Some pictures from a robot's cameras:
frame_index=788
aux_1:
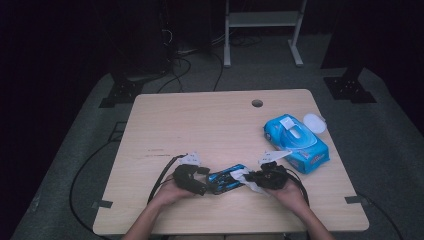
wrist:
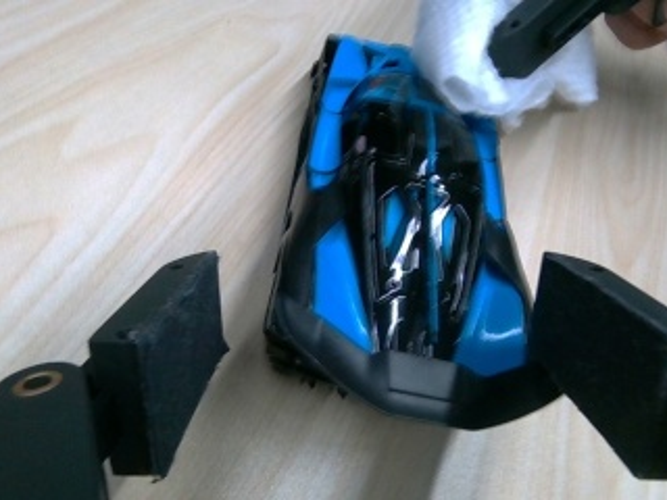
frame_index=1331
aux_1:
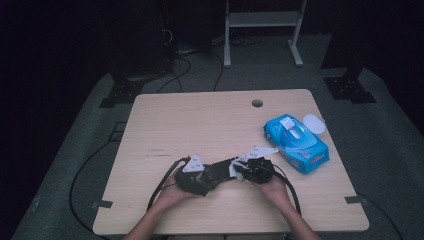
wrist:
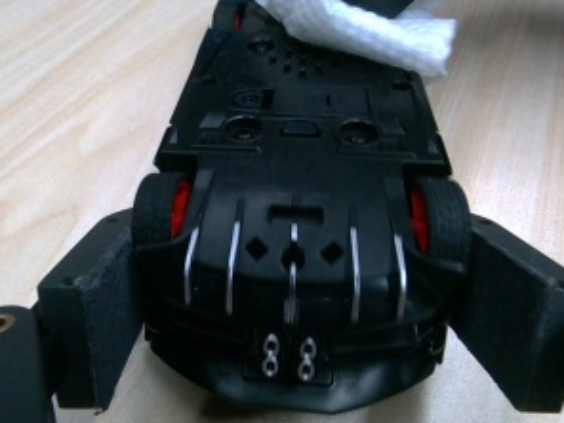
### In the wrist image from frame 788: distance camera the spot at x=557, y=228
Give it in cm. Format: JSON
{"result_cm": 17.2}

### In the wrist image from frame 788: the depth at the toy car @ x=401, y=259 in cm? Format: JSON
{"result_cm": 9.3}

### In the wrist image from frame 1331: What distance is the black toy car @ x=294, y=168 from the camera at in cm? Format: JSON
{"result_cm": 8.0}

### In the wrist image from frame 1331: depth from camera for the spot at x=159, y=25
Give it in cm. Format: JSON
{"result_cm": 18.0}

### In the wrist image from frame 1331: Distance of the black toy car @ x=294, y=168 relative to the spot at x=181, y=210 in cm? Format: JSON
{"result_cm": 2.3}

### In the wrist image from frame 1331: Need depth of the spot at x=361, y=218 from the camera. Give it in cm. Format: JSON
{"result_cm": 7.4}

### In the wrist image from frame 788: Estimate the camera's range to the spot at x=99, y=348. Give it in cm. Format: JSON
{"result_cm": 6.1}

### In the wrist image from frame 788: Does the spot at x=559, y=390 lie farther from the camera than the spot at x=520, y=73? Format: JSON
{"result": false}

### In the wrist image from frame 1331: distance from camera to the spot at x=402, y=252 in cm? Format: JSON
{"result_cm": 7.0}

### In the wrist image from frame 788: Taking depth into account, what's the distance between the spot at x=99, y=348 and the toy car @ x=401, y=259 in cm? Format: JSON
{"result_cm": 5.7}

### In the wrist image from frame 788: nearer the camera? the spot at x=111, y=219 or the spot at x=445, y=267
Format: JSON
{"result": "spot at x=445, y=267"}

